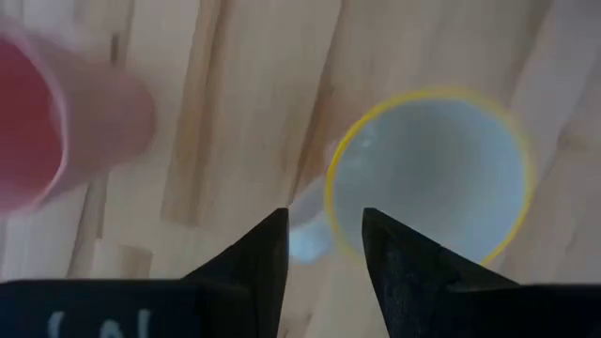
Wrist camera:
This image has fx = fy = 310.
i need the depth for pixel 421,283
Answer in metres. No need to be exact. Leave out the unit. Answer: 0.07
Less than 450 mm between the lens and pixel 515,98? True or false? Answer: True
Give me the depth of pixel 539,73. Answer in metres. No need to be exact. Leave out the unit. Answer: 0.22
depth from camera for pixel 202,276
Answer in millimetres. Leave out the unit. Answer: 62
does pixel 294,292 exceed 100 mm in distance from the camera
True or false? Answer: True
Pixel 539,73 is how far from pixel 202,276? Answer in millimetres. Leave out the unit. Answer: 268
